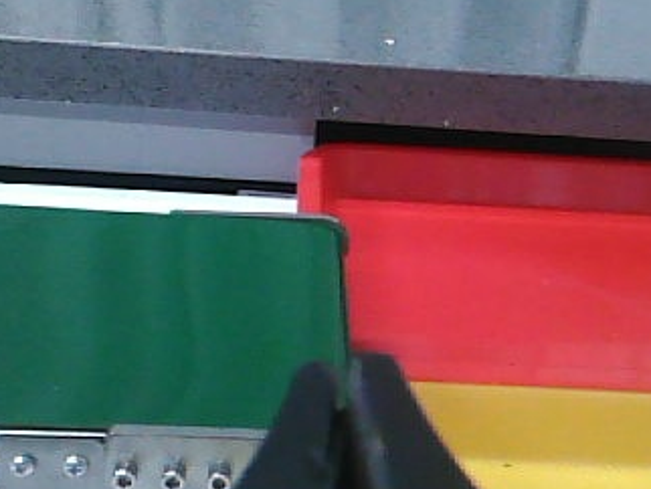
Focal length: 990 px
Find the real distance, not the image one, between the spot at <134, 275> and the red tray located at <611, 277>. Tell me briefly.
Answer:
They're about 0.29 m apart.
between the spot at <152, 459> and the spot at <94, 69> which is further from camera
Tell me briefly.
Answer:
I think the spot at <94, 69>.
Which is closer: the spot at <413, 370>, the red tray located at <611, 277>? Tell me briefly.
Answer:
The spot at <413, 370> is nearer.
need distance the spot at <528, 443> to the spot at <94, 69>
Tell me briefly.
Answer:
That's roughly 0.33 m.
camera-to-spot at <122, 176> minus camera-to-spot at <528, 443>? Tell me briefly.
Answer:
The spot at <122, 176> sits 0.22 m further back.
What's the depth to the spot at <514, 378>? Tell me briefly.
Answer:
Around 0.41 m.
